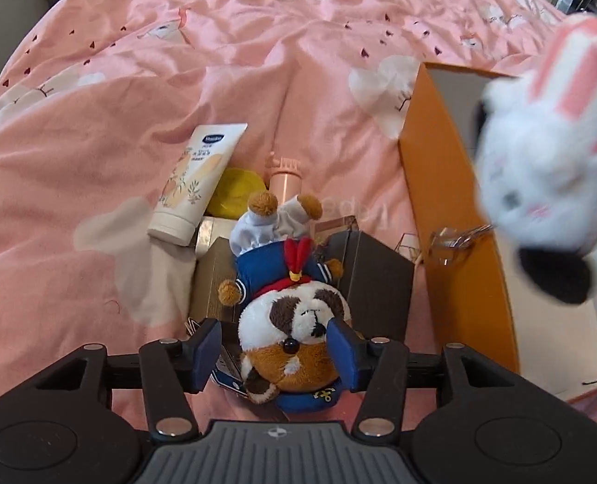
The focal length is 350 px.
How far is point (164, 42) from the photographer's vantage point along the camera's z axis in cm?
38.3

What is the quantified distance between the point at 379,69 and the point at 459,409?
1.366ft

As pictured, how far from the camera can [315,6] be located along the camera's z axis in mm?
506

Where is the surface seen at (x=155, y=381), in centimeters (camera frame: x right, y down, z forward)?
(-3.5, 3.4, 7.5)

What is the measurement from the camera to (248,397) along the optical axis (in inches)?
7.10

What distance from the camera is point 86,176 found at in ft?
0.79

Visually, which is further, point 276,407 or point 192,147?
point 192,147

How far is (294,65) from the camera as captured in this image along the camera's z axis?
369 millimetres

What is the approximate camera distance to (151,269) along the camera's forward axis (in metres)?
0.24

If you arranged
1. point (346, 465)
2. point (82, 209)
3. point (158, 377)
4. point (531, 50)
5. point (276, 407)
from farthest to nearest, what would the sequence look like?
1. point (531, 50)
2. point (82, 209)
3. point (276, 407)
4. point (158, 377)
5. point (346, 465)

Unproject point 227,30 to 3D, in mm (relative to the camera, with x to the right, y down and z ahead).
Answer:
(-95, -295, 408)

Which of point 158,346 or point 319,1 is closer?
point 158,346

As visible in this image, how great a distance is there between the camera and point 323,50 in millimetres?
383

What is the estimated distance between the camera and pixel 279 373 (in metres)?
0.18

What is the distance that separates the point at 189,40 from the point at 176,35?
0.02 metres

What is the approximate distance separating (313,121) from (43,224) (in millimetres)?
278

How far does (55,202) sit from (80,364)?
0.19 metres
